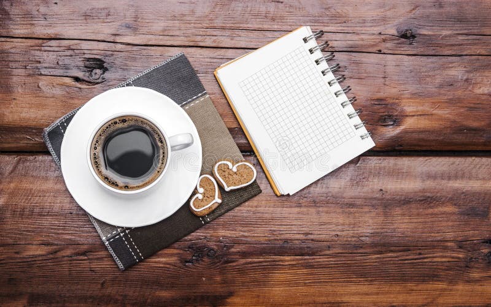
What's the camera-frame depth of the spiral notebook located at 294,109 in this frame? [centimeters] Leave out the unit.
58.6

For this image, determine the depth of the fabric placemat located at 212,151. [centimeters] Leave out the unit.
57.5

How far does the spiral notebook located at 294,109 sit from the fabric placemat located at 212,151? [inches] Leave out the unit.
4.2

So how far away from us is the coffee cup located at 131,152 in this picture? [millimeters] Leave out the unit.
521

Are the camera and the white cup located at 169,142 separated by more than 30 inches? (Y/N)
N

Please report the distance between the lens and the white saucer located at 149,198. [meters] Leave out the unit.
0.527

